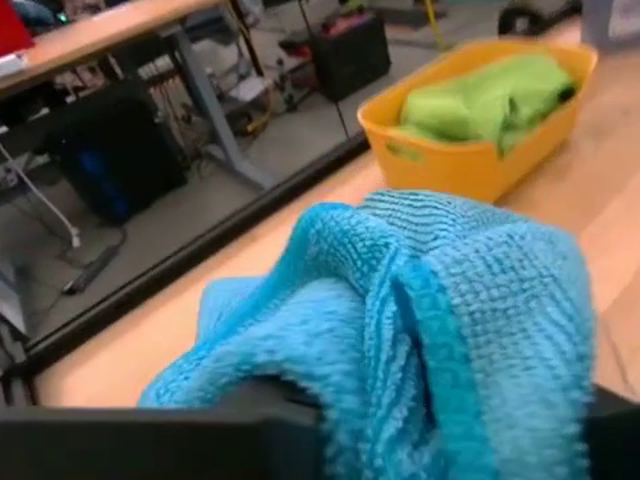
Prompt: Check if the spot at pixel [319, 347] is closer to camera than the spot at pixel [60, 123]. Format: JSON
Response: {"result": true}

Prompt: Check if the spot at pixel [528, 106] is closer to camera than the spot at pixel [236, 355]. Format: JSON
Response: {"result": false}

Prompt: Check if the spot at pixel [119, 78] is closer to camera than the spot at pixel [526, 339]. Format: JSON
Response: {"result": false}

